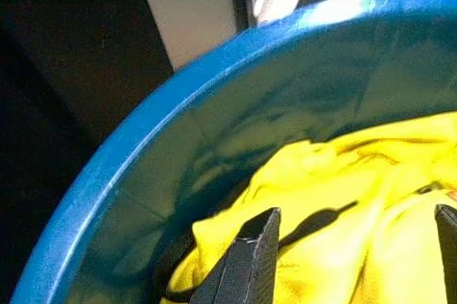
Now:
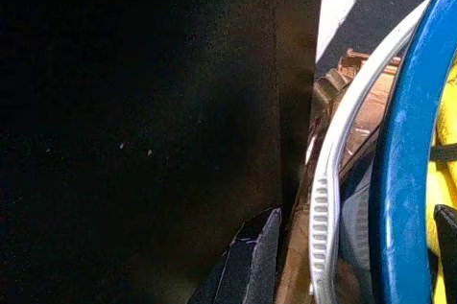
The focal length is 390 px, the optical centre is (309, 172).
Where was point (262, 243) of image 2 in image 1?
on the gripper
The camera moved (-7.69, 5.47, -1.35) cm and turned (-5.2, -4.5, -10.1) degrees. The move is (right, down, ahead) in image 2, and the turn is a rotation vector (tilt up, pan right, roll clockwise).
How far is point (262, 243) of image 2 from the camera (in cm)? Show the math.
Same point in image 1: it moves with the camera, so can't triangulate
Depth by eye ≈ 9.7 cm
